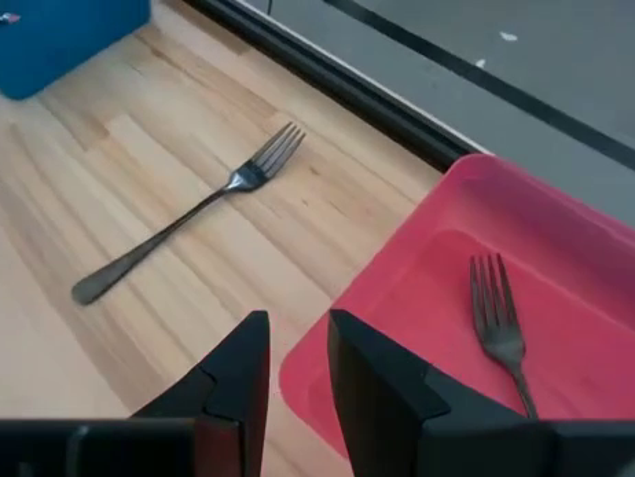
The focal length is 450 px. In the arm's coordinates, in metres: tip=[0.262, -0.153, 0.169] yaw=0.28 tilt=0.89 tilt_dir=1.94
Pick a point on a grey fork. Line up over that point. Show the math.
Grey fork: at (498, 323)
Going straight down, the gripper lands at: (314, 432)
Offset right in the image ≈ 0.116 m
Offset up in the image ≈ 0.060 m
Image right, in the arm's axes = (cos(yaw), sin(yaw)) = (cos(0.28), sin(0.28)) = (0.961, 0.276)
Image up, in the arm's axes = (-sin(yaw), cos(yaw)) = (-0.276, 0.961)
Move = offset right * image right + offset up * image up = 0.116 * (0.961, 0.276) + 0.060 * (-0.276, 0.961) = (0.095, 0.090) m
Target = tip + move = (0.262, -0.153) + (0.095, 0.090) = (0.357, -0.063) m
Distance to move = sqrt(0.095^2 + 0.090^2) = 0.131 m
Lined up to begin with (within 0.02 m)? 0.131 >= 0.02, so no
